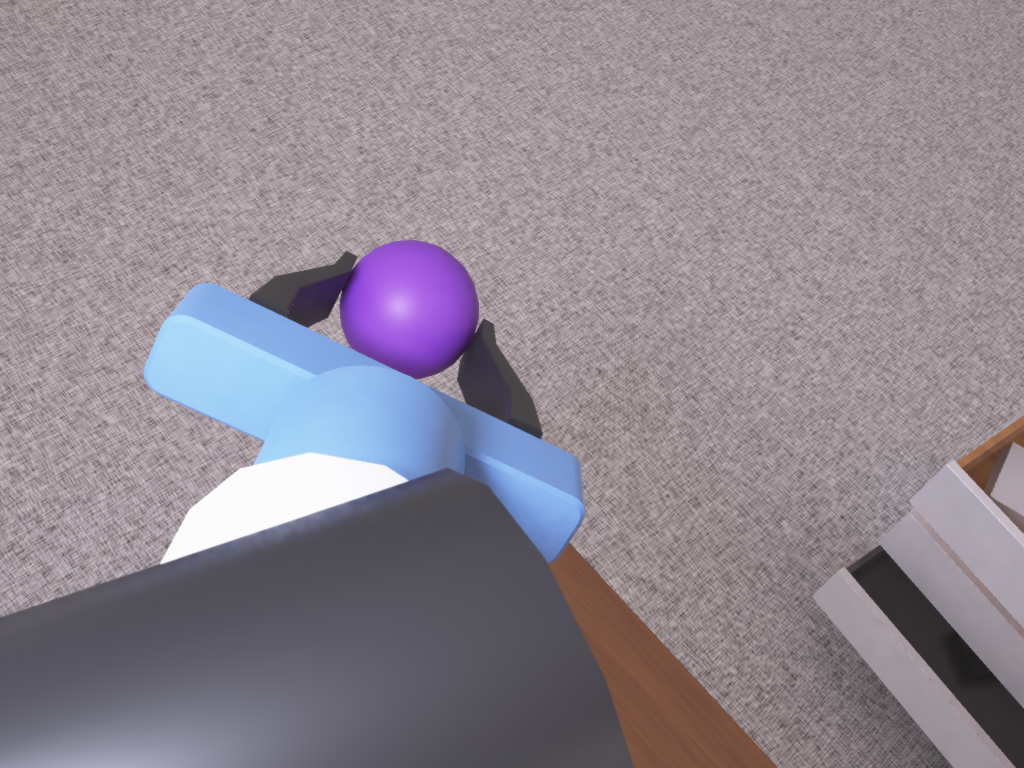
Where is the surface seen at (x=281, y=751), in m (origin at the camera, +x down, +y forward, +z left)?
(0.056, 0.164, 0.035)

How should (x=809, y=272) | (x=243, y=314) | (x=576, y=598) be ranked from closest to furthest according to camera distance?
(x=243, y=314) < (x=576, y=598) < (x=809, y=272)

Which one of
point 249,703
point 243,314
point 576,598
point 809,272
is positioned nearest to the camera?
point 249,703

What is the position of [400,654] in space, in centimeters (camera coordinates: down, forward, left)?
(4.4, 17.5, 1.8)

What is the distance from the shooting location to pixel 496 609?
18.2cm

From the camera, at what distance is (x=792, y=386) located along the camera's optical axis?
1.75m

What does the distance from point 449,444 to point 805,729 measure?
1275 mm

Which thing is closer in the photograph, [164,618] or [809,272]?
[164,618]

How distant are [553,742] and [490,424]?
0.616ft

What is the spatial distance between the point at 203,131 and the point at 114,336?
442mm

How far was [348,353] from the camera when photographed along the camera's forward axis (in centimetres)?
34.8

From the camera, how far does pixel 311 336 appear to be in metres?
0.35

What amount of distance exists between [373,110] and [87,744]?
186.2cm

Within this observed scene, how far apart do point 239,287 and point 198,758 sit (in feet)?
5.15

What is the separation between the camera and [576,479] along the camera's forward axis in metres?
0.35

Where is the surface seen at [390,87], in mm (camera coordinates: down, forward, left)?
(-542, 1970, 222)

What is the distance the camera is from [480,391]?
0.41 meters

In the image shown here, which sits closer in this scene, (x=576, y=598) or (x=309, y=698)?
(x=309, y=698)

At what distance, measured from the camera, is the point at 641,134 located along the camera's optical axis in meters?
2.01

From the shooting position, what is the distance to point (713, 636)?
1484mm

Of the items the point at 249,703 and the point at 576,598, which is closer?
the point at 249,703

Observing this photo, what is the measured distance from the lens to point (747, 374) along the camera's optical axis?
1.74 meters

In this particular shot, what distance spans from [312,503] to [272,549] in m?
0.04
